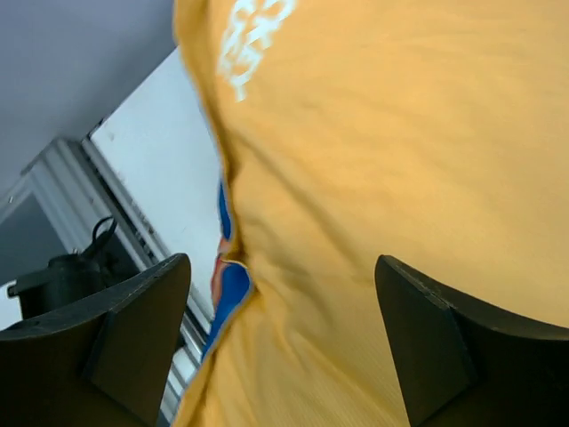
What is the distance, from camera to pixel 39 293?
35.3 cm

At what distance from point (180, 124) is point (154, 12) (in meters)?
0.177

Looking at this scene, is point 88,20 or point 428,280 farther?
point 88,20

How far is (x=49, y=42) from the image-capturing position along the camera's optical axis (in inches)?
17.90

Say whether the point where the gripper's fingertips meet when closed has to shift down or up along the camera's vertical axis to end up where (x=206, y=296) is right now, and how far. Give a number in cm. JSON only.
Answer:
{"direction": "down", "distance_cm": 9.1}

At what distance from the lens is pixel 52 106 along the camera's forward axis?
0.523 meters

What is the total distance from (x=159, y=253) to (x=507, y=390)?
470 mm

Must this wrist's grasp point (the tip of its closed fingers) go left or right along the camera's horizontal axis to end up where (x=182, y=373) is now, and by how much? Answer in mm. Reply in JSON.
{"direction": "left", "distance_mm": 124}

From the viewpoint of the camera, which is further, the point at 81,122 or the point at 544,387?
the point at 81,122

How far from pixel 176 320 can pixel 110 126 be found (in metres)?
0.505

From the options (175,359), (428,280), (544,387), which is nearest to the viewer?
(544,387)

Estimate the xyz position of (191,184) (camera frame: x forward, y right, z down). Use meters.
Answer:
(0.488, -0.127, -0.039)

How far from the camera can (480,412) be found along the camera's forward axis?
0.231ft

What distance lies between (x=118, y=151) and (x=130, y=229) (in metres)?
0.128

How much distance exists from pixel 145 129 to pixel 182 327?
0.296 m

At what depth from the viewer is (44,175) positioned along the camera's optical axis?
0.562 meters

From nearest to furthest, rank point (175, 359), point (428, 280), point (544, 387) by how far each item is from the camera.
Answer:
point (544, 387) < point (428, 280) < point (175, 359)

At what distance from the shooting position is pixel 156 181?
504 mm

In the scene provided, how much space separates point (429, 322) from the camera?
0.296 ft

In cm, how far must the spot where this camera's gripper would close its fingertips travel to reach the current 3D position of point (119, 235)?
41.6

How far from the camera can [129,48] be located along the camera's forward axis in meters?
0.535

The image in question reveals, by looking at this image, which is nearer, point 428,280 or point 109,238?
point 428,280

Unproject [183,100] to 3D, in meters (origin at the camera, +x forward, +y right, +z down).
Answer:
(0.517, -0.147, -0.165)

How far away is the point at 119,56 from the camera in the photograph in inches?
21.00

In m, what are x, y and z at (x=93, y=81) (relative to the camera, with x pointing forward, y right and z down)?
(0.537, -0.293, -0.203)

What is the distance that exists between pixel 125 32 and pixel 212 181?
0.264 m

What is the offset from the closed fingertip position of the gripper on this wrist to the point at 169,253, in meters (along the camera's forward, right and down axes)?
(0.329, -0.152, 0.038)
